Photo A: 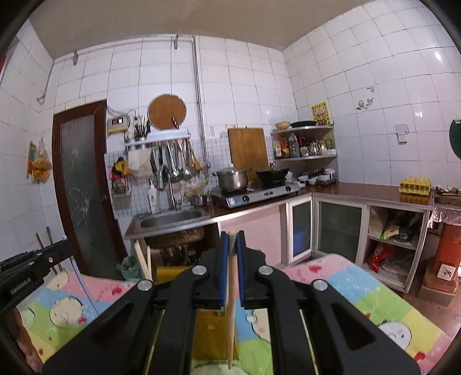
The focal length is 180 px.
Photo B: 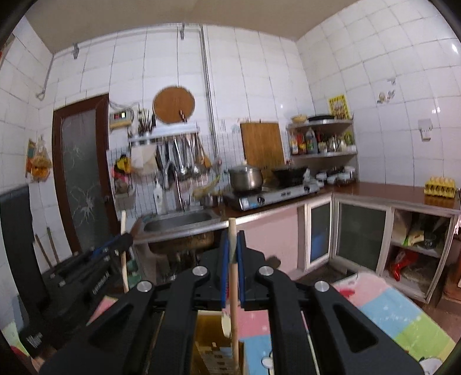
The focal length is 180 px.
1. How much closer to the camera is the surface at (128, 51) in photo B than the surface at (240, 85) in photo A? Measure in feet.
2.0 ft
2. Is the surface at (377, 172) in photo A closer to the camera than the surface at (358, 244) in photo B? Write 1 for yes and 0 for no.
0
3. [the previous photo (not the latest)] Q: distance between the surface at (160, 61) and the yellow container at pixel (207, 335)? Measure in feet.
6.8 ft
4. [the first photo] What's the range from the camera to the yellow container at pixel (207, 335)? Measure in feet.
0.6 ft
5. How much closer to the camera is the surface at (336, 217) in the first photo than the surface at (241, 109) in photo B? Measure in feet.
1.1 ft
